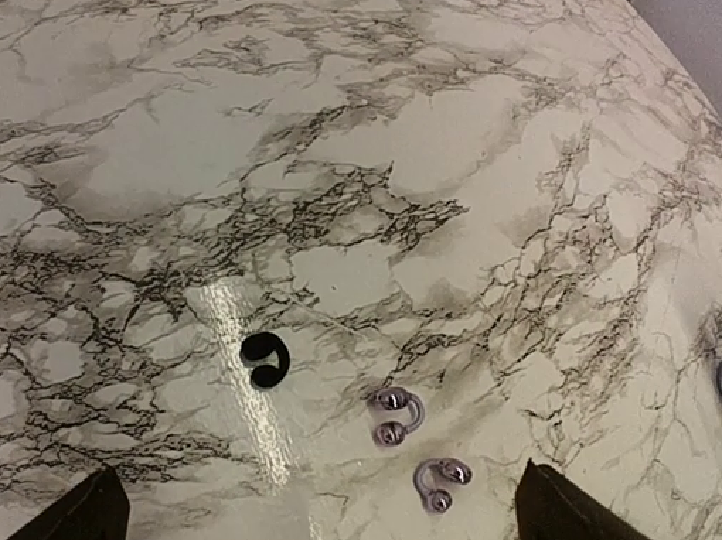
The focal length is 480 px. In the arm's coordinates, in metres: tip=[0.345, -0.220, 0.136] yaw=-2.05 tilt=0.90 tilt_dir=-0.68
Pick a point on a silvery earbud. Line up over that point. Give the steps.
Silvery earbud: pixel (391, 399)
Where the gripper would land: (257, 484)
Error right in the picture: about 0.063 m
Error up in the picture: about 0.041 m
Picture right, in the arm's axes = (cos(yaw), sin(yaw)) = (cos(-2.05), sin(-2.05)) = (-0.461, -0.887)
Picture up, in the arm's axes = (-sin(yaw), cos(yaw)) = (0.887, -0.461)
Move = error right * picture right + error up * picture up = 0.063 * (-0.461, -0.887) + 0.041 * (0.887, -0.461) = (0.007, -0.075) m
Goal = tip + move = (0.345, -0.220) + (0.007, -0.075) = (0.352, -0.295) m
Distance to move = sqrt(0.007^2 + (-0.075)^2) = 0.075 m
Already lined up (within 0.02 m)? 0.075 >= 0.02, so no
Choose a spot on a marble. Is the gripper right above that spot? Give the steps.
Marble: pixel (436, 167)
Where the gripper would land: (257, 484)
Error right in the picture: about 0.112 m
Error up in the picture: about 0.195 m
Picture right, in the arm's axes = (cos(yaw), sin(yaw)) = (cos(-2.05), sin(-2.05)) = (-0.461, -0.887)
Picture up, in the arm's axes = (-sin(yaw), cos(yaw)) = (0.887, -0.461)
Move = error right * picture right + error up * picture up = 0.112 * (-0.461, -0.887) + 0.195 * (0.887, -0.461) = (0.121, -0.189) m
Goal = tip + move = (0.345, -0.220) + (0.121, -0.189) = (0.466, -0.409) m
Distance to move = sqrt(0.121^2 + (-0.189)^2) = 0.224 m
Lined up (within 0.02 m)? 0.224 >= 0.02, so no
